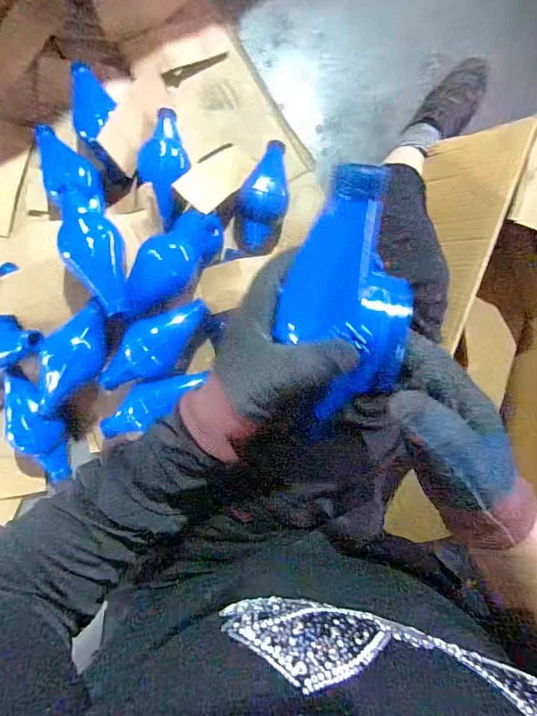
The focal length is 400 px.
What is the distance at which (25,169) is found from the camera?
685 mm

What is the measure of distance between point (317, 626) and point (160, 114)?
2.465 feet

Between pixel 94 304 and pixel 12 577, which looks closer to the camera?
pixel 12 577

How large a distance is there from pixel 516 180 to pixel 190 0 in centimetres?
61.8

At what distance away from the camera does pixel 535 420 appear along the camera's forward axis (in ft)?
1.776

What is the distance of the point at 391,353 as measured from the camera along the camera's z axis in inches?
9.69

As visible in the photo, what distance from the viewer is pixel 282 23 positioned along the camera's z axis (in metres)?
0.754

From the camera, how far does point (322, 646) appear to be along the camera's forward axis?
182 millimetres

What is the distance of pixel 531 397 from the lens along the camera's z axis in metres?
0.557

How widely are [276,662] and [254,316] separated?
0.188 m

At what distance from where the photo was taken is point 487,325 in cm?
60.9

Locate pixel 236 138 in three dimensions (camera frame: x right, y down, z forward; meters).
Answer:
(-0.059, -0.403, 0.742)

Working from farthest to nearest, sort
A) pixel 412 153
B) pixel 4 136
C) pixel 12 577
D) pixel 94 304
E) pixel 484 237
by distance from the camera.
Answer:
pixel 4 136 > pixel 412 153 > pixel 94 304 > pixel 484 237 > pixel 12 577

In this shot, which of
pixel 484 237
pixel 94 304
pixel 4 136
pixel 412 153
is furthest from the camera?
pixel 4 136

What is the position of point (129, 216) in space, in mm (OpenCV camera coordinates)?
(-223, -228, 645)

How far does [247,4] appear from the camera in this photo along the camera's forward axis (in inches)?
28.97

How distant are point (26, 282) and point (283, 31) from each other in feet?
2.128

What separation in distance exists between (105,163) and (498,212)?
1.929 feet

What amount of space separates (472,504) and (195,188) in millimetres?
665

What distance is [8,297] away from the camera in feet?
1.966

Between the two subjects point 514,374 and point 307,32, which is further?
point 307,32

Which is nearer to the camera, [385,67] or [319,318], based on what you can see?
[319,318]

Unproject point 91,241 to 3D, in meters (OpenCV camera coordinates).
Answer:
(-0.235, -0.154, 0.531)
